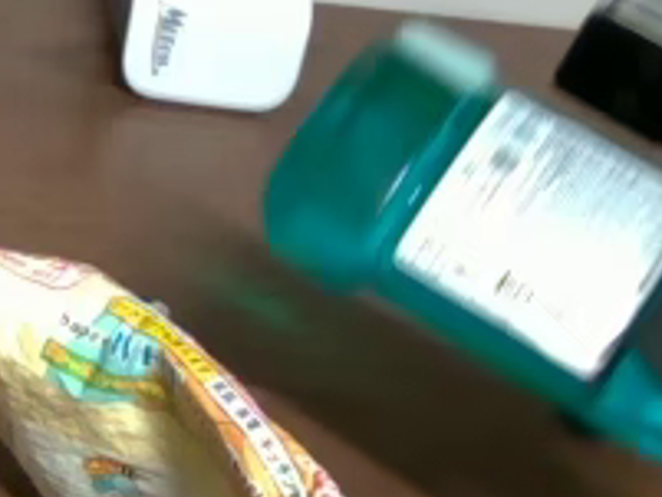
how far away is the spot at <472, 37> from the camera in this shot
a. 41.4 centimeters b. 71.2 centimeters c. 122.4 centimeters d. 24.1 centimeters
b. 71.2 centimeters
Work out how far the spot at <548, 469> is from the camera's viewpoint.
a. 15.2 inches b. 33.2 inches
a. 15.2 inches
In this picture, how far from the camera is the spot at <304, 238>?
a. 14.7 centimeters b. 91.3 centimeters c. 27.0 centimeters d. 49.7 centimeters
c. 27.0 centimeters
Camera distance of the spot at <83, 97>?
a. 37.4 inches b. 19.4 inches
b. 19.4 inches
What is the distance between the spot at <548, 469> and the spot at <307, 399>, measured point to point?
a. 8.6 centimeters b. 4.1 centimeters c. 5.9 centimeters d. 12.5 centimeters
a. 8.6 centimeters
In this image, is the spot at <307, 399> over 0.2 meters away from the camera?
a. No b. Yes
b. Yes
